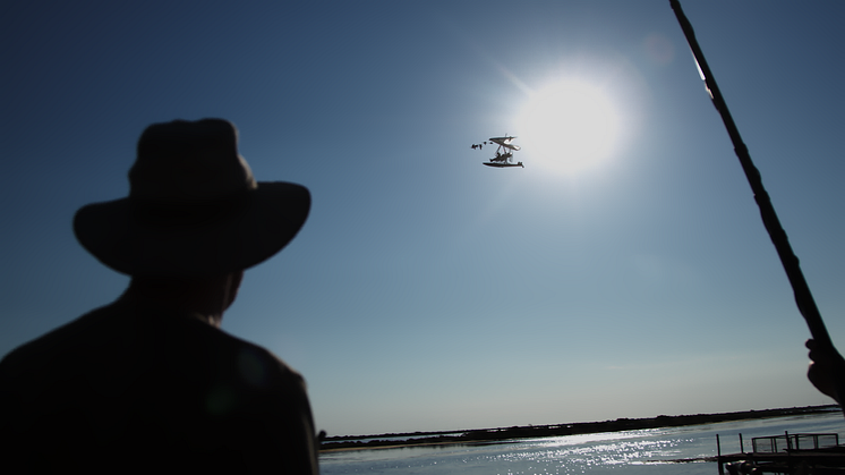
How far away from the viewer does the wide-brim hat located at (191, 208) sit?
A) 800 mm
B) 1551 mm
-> A
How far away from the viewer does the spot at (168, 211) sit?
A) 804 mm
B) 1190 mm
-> A
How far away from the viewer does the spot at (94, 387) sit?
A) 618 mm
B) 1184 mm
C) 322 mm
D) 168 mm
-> A
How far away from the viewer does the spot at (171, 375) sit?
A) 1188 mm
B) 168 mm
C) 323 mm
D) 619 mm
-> D
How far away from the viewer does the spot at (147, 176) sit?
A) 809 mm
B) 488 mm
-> A
